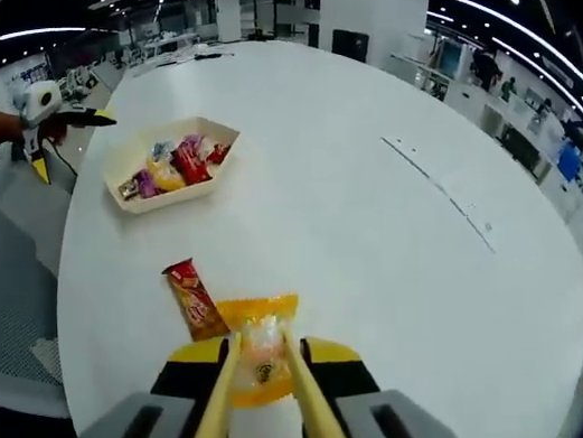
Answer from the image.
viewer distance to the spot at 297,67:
767 mm
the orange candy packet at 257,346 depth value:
119 mm
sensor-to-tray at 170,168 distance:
265 mm
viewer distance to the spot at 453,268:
239 mm
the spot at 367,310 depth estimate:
203 mm
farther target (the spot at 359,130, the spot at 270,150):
the spot at 359,130
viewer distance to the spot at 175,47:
3782 mm
